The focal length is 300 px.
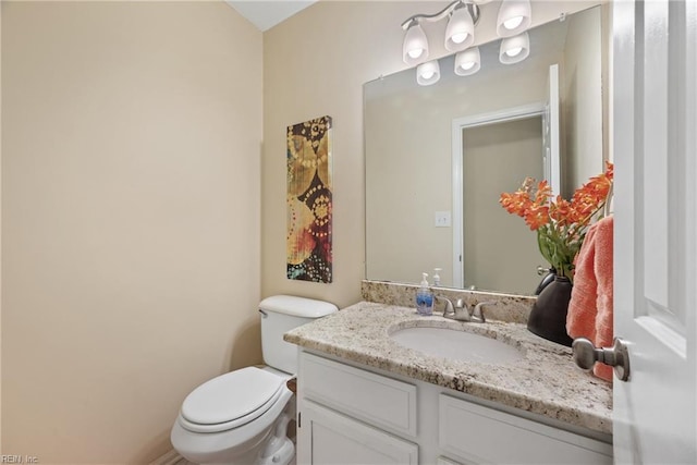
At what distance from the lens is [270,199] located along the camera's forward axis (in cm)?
182

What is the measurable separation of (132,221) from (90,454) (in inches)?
36.8

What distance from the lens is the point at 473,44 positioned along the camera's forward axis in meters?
1.19

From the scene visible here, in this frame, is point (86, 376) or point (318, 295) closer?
point (86, 376)

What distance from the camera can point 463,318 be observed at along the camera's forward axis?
1.08 metres

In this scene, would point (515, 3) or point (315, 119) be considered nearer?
point (515, 3)

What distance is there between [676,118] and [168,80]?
1.74 m

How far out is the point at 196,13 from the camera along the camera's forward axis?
1520mm

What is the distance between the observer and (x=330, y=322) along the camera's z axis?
3.47 ft

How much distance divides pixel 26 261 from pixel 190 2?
4.54ft

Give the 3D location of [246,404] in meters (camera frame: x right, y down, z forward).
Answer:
(-0.41, 0.69, 1.18)

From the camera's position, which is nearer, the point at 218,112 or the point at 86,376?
the point at 86,376

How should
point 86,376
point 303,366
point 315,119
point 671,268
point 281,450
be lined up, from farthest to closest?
point 315,119
point 281,450
point 86,376
point 303,366
point 671,268

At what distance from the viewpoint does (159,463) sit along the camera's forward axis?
136cm

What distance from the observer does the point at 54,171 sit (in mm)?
1078

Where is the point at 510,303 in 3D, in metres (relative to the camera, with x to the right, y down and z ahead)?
(0.59, 0.26, 1.07)

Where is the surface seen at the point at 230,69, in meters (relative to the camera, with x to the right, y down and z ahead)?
(-0.68, -0.93, 1.69)

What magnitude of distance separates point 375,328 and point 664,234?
2.62 feet

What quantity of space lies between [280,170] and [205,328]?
98cm

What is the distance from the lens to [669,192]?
33 cm

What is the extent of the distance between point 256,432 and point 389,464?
0.59 meters

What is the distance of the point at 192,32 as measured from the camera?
1507mm

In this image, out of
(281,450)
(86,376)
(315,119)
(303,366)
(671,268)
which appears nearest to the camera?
(671,268)
